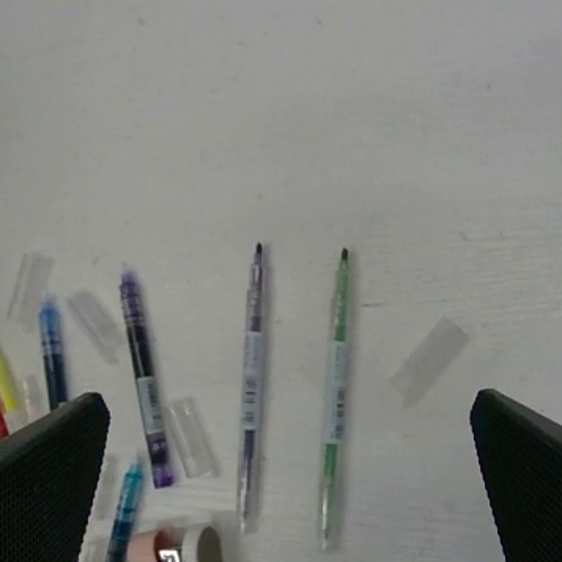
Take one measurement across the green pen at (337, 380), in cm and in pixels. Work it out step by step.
Physical span ≈ 14.5 cm
Edge pixels: (325, 548), (347, 248)
Span in pixels = sqrt((347 - 325)^2 + (548 - 248)^2) = 301 px
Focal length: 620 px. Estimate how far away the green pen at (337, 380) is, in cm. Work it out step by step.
Distance = focal length * physical span / span in pixels = 620 * 14.5 / 301 = 29.9 cm
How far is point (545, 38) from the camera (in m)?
0.279
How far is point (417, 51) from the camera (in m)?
0.298
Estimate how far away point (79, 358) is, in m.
0.348
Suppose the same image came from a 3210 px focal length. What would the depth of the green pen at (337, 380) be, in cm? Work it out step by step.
Distance = focal length * physical span / span in pixels = 3210 * 14.5 / 301 = 154.6 cm
